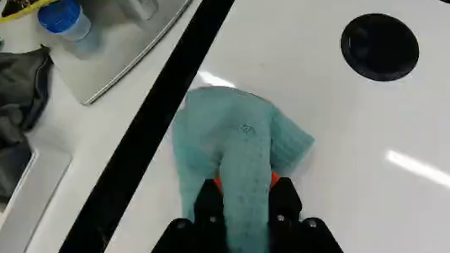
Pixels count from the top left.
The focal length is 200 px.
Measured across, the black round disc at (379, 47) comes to 90 mm.
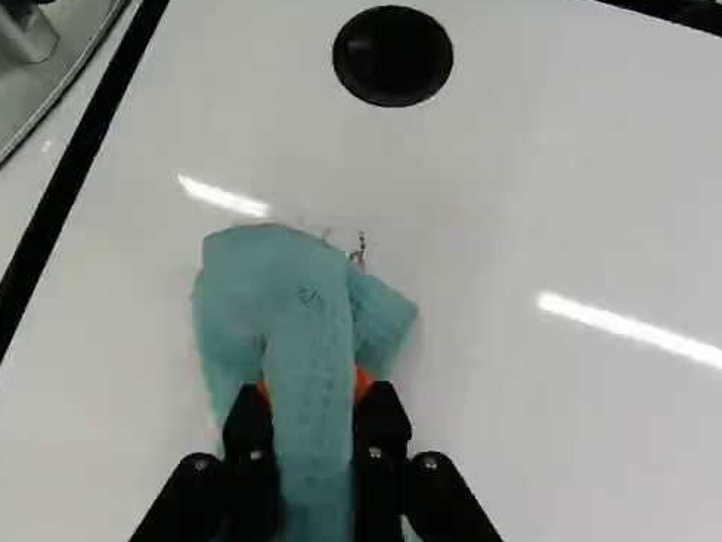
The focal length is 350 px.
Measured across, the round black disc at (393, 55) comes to 89 mm.
